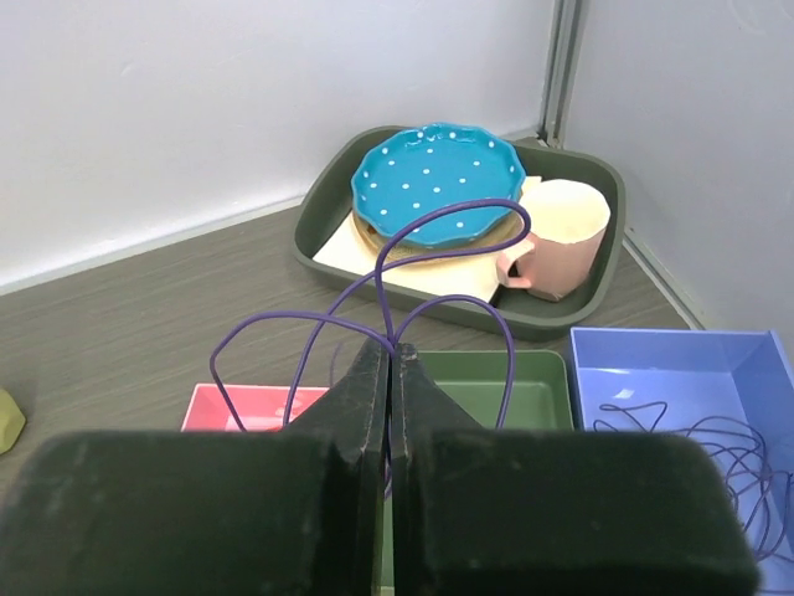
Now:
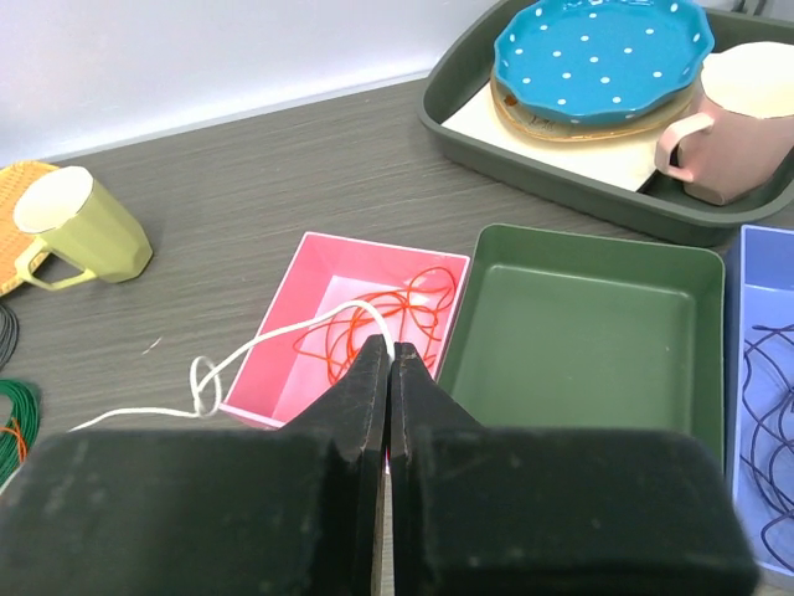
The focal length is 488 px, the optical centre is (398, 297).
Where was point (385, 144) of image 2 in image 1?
[264, 275]
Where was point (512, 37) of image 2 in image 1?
[366, 174]
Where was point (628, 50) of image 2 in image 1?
[462, 180]
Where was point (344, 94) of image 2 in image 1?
[218, 228]
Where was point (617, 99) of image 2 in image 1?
[460, 224]
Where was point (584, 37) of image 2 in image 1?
[426, 170]
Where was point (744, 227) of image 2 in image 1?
[573, 329]
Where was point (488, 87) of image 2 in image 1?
[350, 219]
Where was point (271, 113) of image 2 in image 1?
[145, 253]
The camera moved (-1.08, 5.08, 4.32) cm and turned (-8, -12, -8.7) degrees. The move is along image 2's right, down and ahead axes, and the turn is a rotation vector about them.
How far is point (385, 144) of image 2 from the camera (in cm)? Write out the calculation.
Same point in image 1: (264, 275)
Lens distortion: small
Without the rotation = (264, 275) rotated by (8, 12, 8.7) degrees = (378, 196)
Shift in y = 196 - 144 = 52 px
Pixels from centre = 196 - 297 = -101 px
Depth = (focal length * move down - pixels from centre * move ahead) / shift = (488 * 5.08 - (-101) * 4.32) / 52 = (2479.04 - (-436.32)) / 52 = 2915.36 / 52 = 56.1 cm
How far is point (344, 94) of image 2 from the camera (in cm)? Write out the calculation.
Same point in image 1: (218, 228)
Lens distortion: small
Without the rotation = (218, 228) rotated by (8, 12, 8.7) degrees = (340, 143)
Shift in y = 143 - 94 = 49 px
Pixels from centre = 143 - 297 = -154 px
Depth = (focal length * move down - pixels from centre * move ahead) / shift = (488 * 5.08 - (-154) * 4.32) / 49 = (2479.04 - (-665.28)) / 49 = 3144.32 / 49 = 64.2 cm
